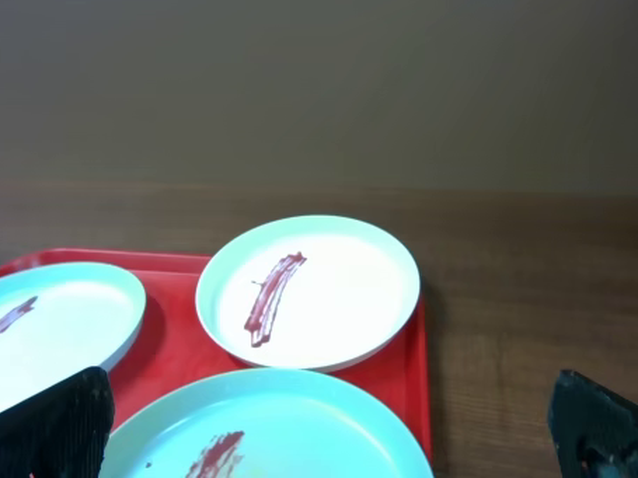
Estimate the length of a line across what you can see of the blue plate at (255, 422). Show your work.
Actual size ~ 16.0 cm
Edge pixels: (125, 423), (401, 423)
Size in the image = 401 - 125 = 276 px
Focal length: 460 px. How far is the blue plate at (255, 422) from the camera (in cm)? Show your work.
Distance from the camera = focal length * actual size / size in the image = 460 * 16.0 / 276 = 26.7 cm
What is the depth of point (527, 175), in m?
0.580
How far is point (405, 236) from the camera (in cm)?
49.6
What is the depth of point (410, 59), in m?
0.539
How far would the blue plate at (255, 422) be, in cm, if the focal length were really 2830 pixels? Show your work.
Distance from the camera = focal length * actual size / size in the image = 2830 * 16.0 / 276 = 164.1 cm
